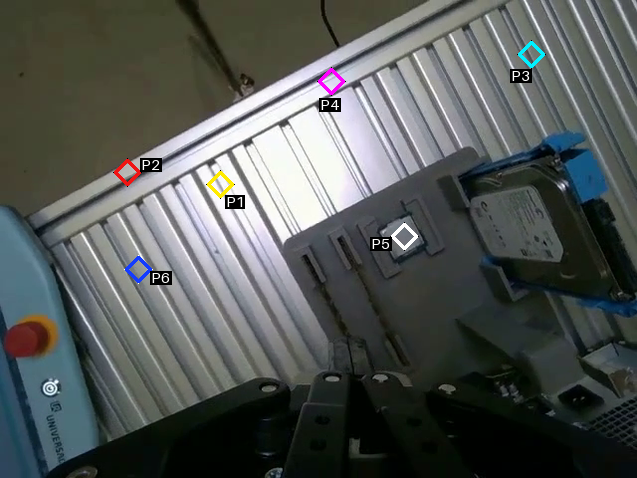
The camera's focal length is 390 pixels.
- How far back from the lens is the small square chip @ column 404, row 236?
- 0.362 metres
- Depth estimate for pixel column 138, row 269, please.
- 0.378 metres
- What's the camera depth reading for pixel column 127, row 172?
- 0.368 metres
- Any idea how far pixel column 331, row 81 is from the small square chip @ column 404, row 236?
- 0.162 metres
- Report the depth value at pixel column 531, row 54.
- 0.376 metres
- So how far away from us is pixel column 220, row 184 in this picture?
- 0.377 metres
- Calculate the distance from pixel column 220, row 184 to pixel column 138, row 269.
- 0.114 metres
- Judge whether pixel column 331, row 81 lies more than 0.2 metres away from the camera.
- Yes
